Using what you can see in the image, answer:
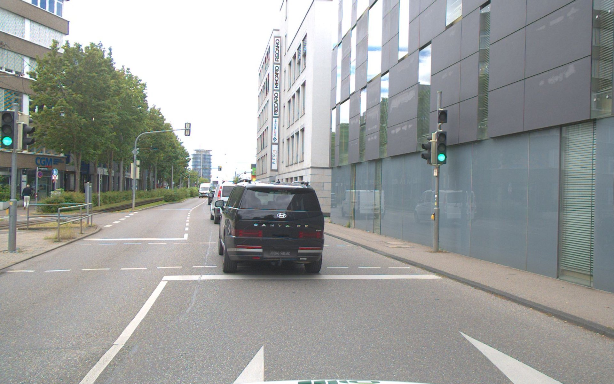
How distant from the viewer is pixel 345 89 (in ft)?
87.7

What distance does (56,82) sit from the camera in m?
38.2

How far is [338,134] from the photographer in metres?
28.2

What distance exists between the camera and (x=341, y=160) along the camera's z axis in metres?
27.5

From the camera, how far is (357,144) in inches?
951

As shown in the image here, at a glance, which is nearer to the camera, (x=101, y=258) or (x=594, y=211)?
(x=594, y=211)

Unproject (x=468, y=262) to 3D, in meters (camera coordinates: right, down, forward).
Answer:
(3.74, 1.67, 12.30)

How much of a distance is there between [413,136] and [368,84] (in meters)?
6.22

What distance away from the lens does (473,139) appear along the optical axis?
13.2 metres

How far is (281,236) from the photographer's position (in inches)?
346

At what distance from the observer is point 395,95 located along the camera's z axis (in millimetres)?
19120

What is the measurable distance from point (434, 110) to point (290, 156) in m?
31.5

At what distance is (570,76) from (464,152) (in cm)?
463

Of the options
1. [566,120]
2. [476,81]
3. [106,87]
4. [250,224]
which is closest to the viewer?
[250,224]

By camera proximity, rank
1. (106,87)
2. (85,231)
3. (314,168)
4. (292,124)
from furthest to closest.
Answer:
1. (292,124)
2. (106,87)
3. (314,168)
4. (85,231)

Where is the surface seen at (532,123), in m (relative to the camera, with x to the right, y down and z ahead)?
(4.57, -1.29, 10.71)

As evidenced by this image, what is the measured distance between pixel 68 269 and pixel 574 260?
32.3ft

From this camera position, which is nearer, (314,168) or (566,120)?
(566,120)

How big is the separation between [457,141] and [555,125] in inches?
160

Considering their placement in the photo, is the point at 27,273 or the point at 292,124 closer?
the point at 27,273

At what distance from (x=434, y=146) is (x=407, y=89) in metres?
4.18

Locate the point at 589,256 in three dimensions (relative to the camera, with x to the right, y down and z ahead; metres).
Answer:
(5.03, 1.17, 9.37)

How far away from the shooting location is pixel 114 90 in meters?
42.2
